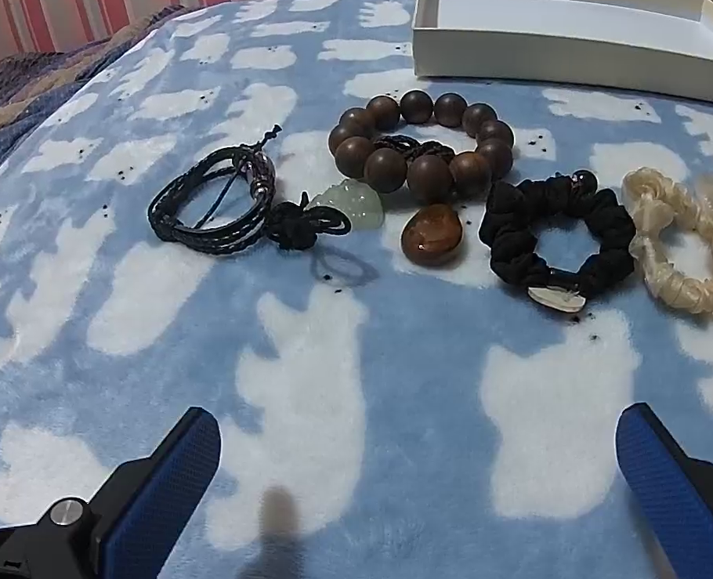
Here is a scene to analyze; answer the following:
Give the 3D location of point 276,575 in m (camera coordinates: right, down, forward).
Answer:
(-0.024, 0.079, 0.116)

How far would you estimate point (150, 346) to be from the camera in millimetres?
175

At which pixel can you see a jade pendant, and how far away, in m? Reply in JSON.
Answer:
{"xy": [346, 204], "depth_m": 0.210}

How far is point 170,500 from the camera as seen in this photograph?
8.9 centimetres

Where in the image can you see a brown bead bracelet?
[418,153]

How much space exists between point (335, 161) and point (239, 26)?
315mm

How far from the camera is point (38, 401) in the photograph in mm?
163

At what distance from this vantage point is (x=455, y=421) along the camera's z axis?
142 mm

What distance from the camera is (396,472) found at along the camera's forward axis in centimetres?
13.4

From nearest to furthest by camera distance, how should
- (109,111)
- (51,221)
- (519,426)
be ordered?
1. (519,426)
2. (51,221)
3. (109,111)

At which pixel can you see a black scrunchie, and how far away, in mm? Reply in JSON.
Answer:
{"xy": [559, 240], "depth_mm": 187}

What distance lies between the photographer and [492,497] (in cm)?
12.4

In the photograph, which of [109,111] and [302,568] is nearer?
[302,568]

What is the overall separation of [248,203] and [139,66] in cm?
28.9

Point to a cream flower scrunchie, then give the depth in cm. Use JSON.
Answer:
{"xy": [700, 244], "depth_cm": 17.5}

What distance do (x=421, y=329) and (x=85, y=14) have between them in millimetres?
2442

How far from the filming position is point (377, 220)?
0.680ft

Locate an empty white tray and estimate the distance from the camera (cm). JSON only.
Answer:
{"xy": [602, 70], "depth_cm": 26.7}

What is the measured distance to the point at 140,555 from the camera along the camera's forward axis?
0.073 meters

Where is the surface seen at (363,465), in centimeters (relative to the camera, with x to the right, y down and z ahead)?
(0.1, 5.2, 13.7)

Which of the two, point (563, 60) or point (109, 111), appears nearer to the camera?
point (563, 60)

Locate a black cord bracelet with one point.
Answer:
(216, 204)

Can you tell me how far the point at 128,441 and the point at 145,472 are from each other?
76 millimetres
